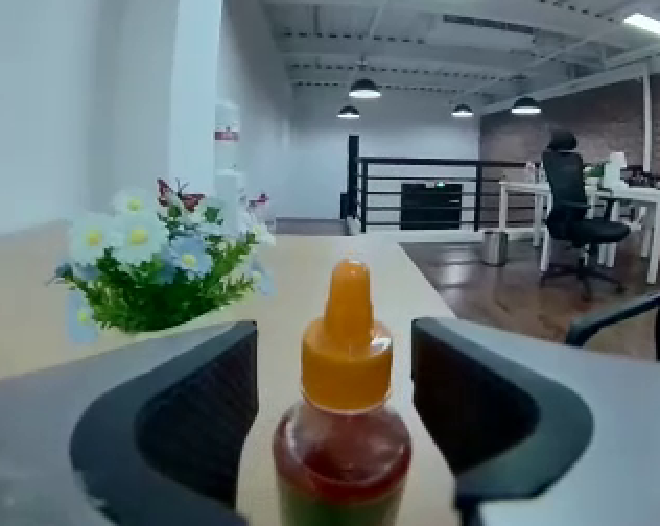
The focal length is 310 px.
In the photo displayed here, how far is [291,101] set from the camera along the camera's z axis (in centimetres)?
422.6

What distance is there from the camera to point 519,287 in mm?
2374

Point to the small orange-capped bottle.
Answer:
(337, 453)

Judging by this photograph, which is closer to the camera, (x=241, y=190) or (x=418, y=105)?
(x=241, y=190)

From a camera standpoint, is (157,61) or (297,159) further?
(297,159)

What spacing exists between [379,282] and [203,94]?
126.3 cm

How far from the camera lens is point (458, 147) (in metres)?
4.333

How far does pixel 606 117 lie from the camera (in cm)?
356.7

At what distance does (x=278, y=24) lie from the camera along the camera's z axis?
3.566 meters

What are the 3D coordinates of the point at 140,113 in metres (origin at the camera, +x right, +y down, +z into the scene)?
(-0.727, -0.524, 0.988)

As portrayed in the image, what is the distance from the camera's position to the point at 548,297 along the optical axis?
7.014 feet

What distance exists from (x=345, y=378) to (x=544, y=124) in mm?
6115

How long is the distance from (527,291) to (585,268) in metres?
0.515

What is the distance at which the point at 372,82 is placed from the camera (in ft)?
12.998

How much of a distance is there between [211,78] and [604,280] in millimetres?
3022

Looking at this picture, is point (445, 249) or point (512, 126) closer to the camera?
point (445, 249)

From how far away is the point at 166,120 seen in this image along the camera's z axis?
1.006 metres

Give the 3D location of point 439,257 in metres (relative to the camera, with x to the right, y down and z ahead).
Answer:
(1.080, -0.022, 3.107)
